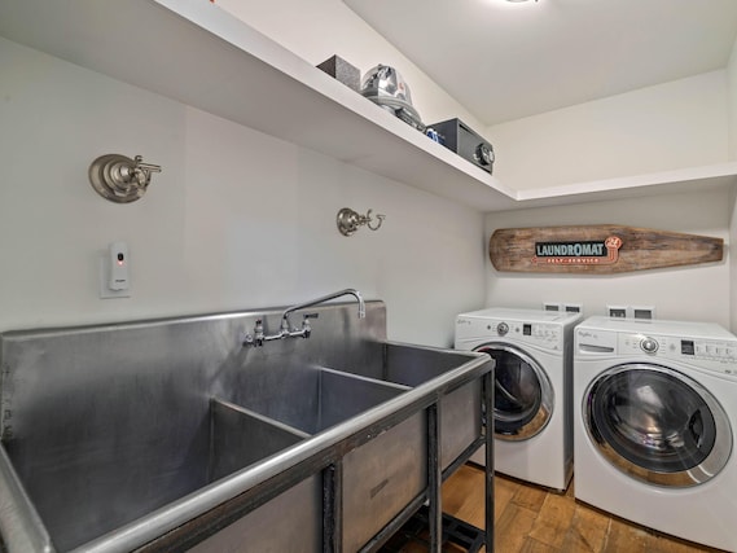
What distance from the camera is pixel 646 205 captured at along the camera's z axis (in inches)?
95.7

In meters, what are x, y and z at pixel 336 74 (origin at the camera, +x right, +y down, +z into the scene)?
(-0.11, -0.68, 1.20)

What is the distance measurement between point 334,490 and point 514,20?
2.20m

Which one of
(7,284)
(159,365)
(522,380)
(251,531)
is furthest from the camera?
(522,380)

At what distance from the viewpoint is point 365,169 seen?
1798 millimetres

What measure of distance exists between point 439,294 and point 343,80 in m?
1.55

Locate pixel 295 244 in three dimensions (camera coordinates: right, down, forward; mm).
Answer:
(-298, -135, 1501)

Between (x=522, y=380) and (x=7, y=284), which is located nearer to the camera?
(x=7, y=284)

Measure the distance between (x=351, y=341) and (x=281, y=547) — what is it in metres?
0.99

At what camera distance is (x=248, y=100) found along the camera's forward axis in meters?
1.11

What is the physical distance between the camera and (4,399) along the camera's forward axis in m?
0.82

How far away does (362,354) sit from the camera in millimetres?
1708

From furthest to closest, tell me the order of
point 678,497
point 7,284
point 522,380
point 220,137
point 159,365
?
point 522,380 > point 678,497 > point 220,137 > point 159,365 > point 7,284

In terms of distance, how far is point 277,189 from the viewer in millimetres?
1436

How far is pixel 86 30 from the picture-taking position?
0.81 m

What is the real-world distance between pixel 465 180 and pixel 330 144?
84 centimetres

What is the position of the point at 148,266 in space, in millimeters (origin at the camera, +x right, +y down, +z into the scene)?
(-649, -31, 1090)

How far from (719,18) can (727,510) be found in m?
2.40

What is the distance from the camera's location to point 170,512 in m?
0.52

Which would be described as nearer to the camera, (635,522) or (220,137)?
(220,137)

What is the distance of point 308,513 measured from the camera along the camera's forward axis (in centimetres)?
75

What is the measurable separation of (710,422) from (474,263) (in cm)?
171

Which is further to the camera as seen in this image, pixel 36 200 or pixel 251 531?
pixel 36 200
